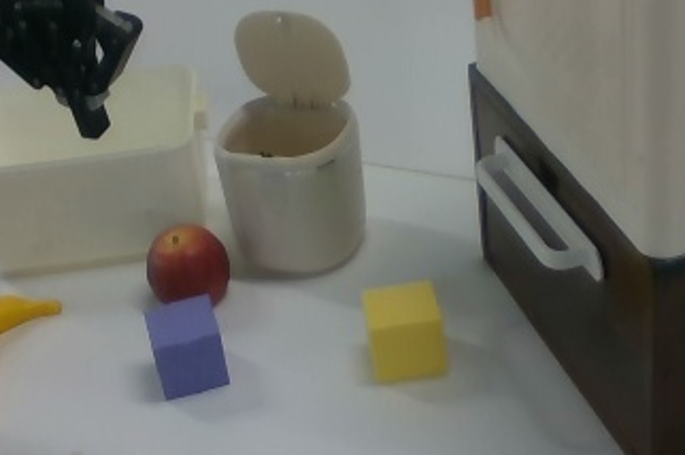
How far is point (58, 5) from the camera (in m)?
0.871
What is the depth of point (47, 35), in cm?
88.1
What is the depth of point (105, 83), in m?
0.900
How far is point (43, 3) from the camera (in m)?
0.875
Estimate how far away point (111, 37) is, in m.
0.870
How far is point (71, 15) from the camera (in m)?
0.873
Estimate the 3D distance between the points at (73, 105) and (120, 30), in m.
0.086
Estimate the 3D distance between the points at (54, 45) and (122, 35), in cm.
5.5
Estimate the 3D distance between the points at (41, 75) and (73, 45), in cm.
4.8
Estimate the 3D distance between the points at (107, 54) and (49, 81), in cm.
6.3
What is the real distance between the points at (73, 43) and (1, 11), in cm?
5.7
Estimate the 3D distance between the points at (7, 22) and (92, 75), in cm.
6.8
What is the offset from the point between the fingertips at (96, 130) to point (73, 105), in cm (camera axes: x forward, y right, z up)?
-2.5, -1.2, 1.6
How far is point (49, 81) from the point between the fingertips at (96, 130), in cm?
5.3
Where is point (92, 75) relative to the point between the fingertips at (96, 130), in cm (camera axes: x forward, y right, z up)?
-4.3, 0.5, 3.6
